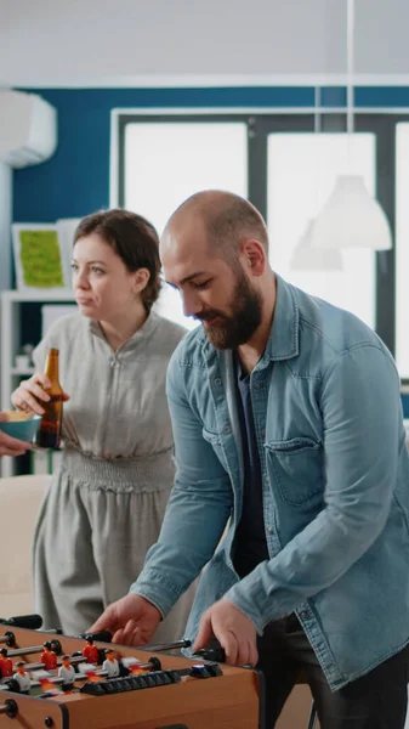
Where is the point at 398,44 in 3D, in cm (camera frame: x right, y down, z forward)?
(42, -69, 226)

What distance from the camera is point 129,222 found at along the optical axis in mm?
2188

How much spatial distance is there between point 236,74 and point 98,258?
9.34ft

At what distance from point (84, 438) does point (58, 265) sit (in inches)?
124

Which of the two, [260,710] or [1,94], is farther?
[1,94]

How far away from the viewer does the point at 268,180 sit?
572 centimetres

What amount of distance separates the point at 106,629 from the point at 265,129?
4.43 meters

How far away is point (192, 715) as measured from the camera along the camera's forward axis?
1294 millimetres

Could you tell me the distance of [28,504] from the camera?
277 cm

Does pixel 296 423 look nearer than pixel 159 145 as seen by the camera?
Yes

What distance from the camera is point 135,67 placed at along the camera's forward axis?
473 centimetres

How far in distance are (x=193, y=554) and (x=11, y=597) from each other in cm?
116

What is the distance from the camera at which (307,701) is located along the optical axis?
249 cm

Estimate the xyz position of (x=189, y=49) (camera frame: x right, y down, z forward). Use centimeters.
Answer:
(-7, -143, 477)

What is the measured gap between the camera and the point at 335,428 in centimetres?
147

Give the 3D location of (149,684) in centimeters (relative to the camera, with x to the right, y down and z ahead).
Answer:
(-7, 38, 126)

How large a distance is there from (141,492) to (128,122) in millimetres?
3859

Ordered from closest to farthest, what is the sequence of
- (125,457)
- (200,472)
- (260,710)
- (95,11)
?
(260,710), (200,472), (125,457), (95,11)

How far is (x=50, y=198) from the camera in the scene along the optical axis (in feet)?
18.6

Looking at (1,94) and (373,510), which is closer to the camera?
(373,510)

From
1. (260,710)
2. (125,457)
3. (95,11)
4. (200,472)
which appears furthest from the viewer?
(95,11)

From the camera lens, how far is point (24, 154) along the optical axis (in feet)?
17.7

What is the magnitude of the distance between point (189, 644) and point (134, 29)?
3652 mm
